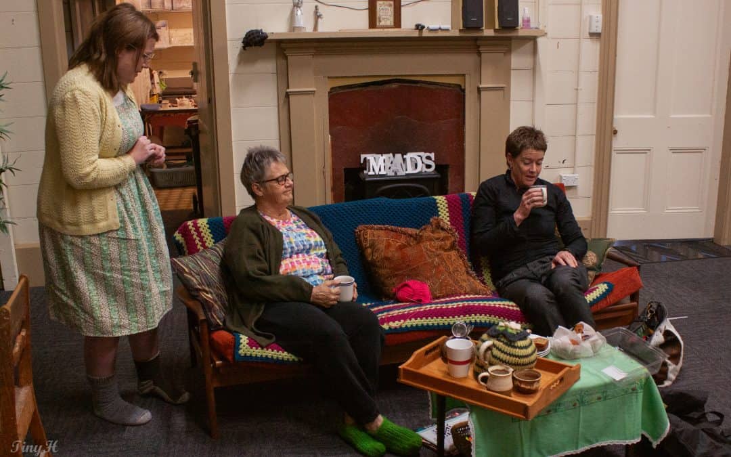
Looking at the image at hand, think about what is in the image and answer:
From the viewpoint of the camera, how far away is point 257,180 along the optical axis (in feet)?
8.92

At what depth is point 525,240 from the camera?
3127 millimetres

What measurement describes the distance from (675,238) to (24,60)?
4.30 meters

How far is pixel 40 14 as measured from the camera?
159 inches

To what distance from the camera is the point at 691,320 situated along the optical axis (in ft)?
11.9

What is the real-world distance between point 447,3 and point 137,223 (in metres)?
2.64

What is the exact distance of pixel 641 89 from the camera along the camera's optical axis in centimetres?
489

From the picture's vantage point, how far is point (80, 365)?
322 cm

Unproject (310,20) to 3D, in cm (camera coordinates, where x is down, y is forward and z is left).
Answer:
(-121, 432, 32)

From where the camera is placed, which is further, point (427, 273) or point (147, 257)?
point (427, 273)

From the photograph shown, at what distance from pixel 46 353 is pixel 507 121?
2905mm

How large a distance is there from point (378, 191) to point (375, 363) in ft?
6.61

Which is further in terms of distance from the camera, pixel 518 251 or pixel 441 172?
pixel 441 172

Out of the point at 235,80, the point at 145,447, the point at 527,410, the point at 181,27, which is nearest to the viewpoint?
the point at 527,410

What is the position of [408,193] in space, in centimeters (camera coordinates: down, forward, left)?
(-21, 452, -26)

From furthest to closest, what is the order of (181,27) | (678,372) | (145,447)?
(181,27) → (678,372) → (145,447)

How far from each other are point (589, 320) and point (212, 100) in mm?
2591

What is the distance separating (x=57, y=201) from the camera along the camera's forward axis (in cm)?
241

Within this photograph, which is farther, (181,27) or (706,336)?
(181,27)

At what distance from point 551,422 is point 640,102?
3.39m

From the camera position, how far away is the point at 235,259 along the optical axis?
2605 mm

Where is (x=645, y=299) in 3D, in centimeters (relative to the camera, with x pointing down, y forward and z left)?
(38, 395, -149)

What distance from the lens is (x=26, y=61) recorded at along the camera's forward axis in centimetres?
410
